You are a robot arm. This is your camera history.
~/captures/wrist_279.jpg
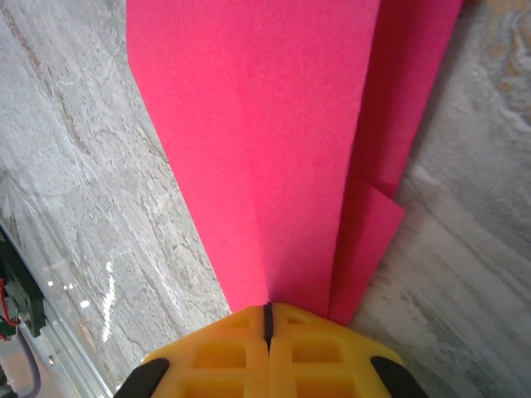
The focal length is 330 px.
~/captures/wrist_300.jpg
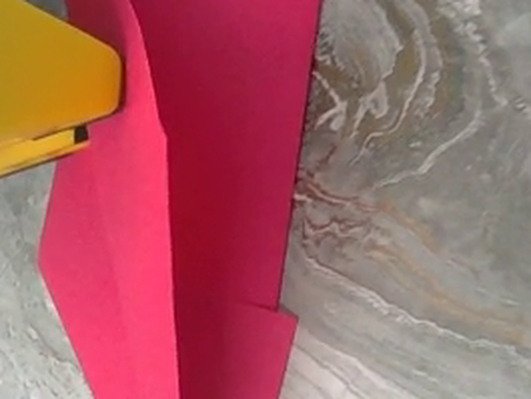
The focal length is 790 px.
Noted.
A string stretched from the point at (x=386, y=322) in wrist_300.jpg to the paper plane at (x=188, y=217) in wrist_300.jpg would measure 6 centimetres.
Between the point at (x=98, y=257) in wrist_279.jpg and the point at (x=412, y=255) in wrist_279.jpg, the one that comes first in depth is the point at (x=412, y=255) in wrist_279.jpg.
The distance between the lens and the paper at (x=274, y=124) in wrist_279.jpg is 7 centimetres.
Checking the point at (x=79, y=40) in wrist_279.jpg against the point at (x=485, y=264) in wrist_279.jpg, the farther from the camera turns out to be the point at (x=79, y=40) in wrist_279.jpg.
